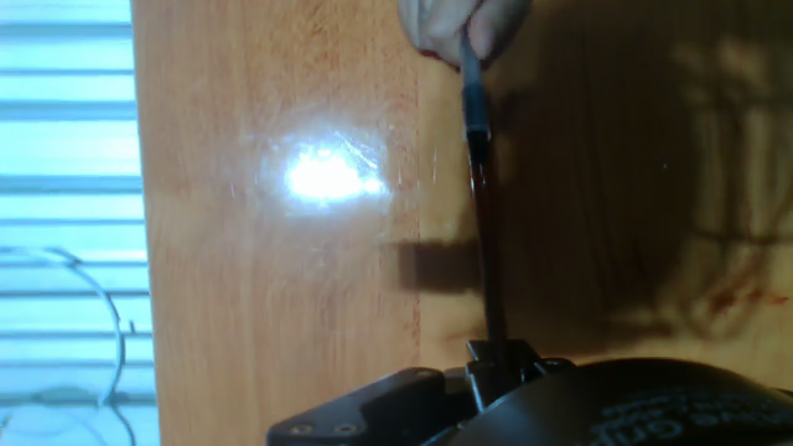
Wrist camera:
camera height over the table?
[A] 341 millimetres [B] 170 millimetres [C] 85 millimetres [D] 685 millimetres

[A]

